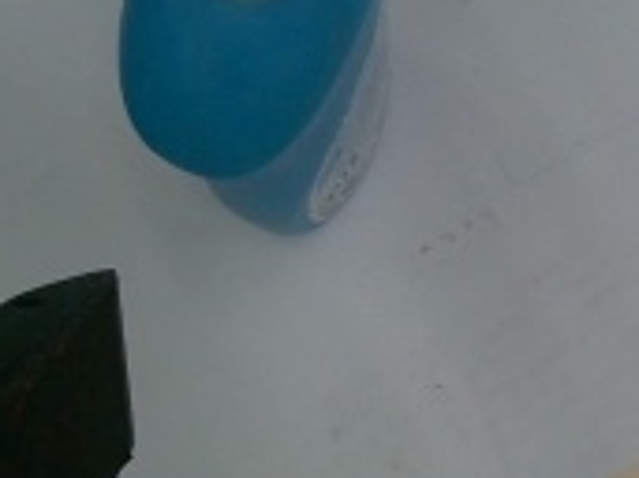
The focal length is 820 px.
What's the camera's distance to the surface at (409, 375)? 32.6 centimeters
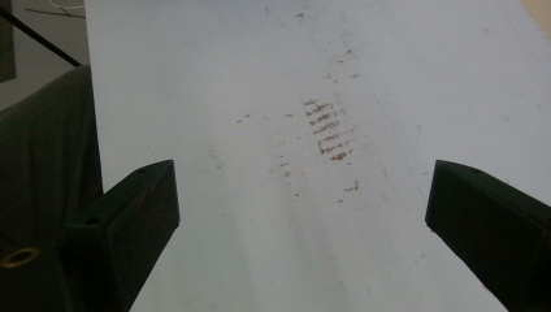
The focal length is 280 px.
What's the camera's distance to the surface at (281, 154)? 28.8 centimeters
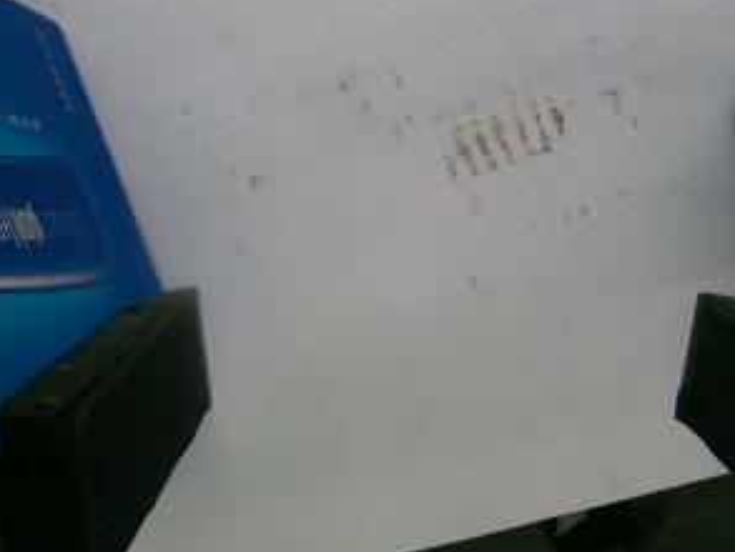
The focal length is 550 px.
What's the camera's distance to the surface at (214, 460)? 35.9 centimeters
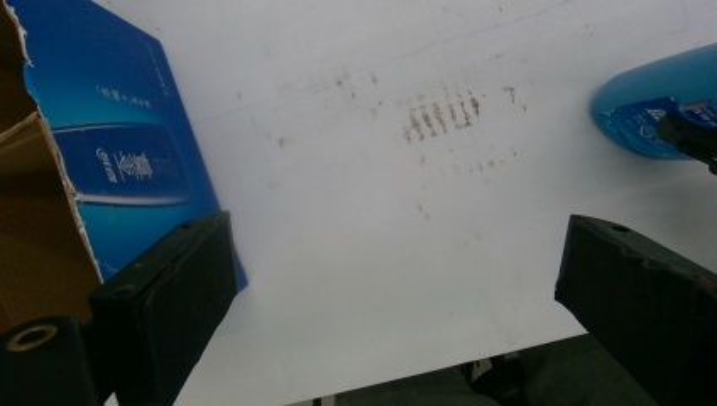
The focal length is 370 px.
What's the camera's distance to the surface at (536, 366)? 51.8 centimeters
